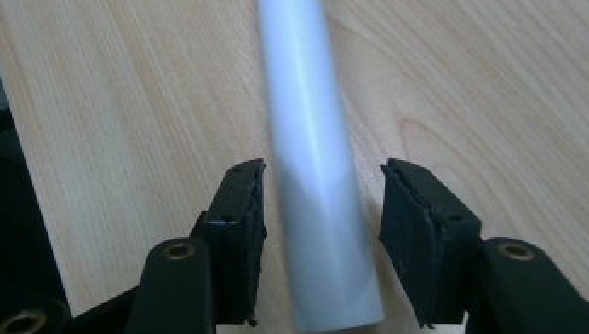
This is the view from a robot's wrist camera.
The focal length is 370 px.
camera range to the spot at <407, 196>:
83 millimeters
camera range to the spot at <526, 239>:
118 millimeters
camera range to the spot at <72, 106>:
146 millimeters
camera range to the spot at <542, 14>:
142 millimeters
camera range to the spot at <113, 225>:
130 millimeters
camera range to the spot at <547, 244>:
118 millimeters
